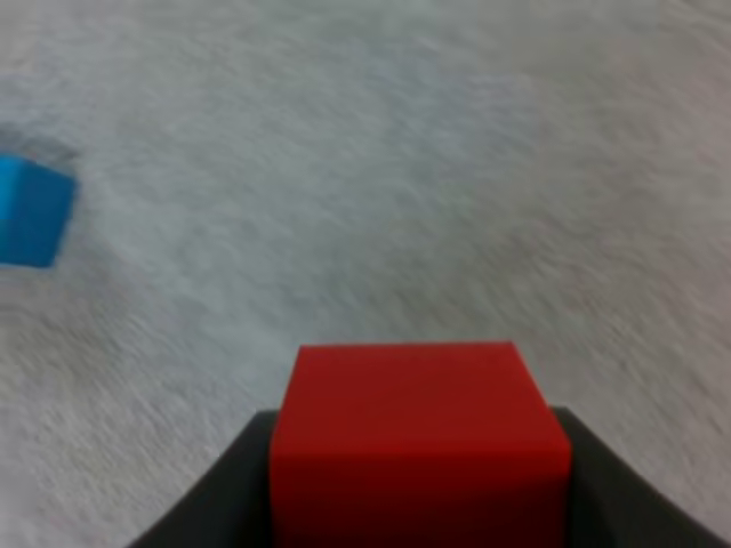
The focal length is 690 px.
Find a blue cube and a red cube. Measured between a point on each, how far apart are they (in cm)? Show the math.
Blue cube: at (37, 194), depth ≈ 26.8 cm
Red cube: at (407, 444), depth ≈ 9.9 cm
Gap across the image ≈ 14.5 cm
Depth gap = 26.8 − 9.9 = 16.9 cm
Total distance = √(gap across the image² + depth gap²) = √(14.5² + 16.9²) = 22.3 cm
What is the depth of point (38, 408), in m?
0.280
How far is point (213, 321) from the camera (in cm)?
27.6
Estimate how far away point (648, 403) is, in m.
0.266
